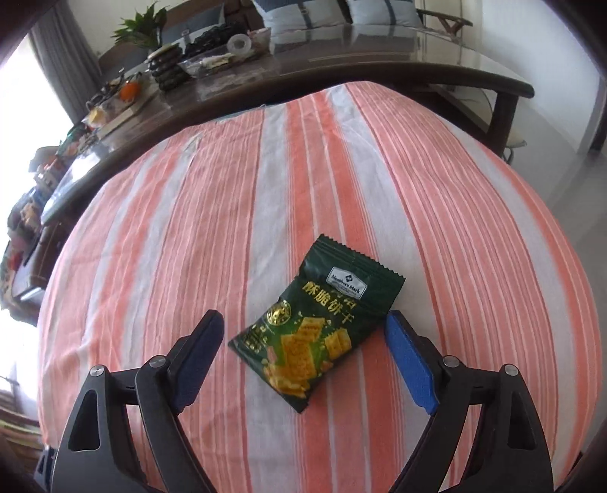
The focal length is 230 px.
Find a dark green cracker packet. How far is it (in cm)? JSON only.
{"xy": [342, 293], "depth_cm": 11.6}
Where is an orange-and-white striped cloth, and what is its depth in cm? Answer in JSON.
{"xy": [213, 220], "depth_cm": 17.6}
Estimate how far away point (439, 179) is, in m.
0.147
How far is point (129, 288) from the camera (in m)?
0.161
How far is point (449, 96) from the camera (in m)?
0.525
